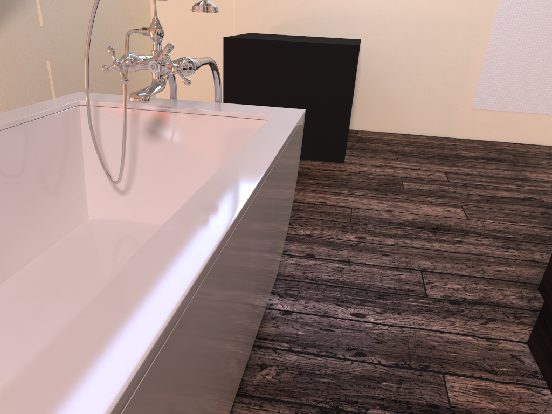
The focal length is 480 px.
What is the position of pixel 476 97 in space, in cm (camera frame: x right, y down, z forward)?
(169, -108, 404)

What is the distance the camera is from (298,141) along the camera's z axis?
1.50m

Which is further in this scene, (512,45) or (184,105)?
(512,45)

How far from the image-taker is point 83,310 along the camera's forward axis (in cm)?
49

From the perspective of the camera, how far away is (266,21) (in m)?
4.07

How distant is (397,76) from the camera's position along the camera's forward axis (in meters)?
4.07

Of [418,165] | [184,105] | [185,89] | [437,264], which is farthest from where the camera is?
[185,89]

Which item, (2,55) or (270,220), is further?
(2,55)

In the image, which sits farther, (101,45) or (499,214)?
(101,45)

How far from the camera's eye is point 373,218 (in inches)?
96.8

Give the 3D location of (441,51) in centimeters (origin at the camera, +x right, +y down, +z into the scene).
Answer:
(136, -144, 394)

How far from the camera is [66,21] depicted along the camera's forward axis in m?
3.03

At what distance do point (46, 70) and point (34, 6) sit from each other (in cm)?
36

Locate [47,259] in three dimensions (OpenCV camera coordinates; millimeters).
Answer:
(-636, 92, 1329)

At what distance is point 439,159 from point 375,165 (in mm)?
566

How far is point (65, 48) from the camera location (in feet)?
10.0

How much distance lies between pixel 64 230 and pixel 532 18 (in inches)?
151

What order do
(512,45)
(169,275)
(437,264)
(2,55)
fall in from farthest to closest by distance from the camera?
1. (512,45)
2. (2,55)
3. (437,264)
4. (169,275)

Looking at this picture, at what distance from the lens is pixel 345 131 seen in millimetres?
3236

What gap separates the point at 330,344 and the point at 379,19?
3240 millimetres

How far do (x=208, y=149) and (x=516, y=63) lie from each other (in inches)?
133

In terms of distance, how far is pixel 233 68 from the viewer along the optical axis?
3.18 meters

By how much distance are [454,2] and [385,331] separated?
10.6 ft
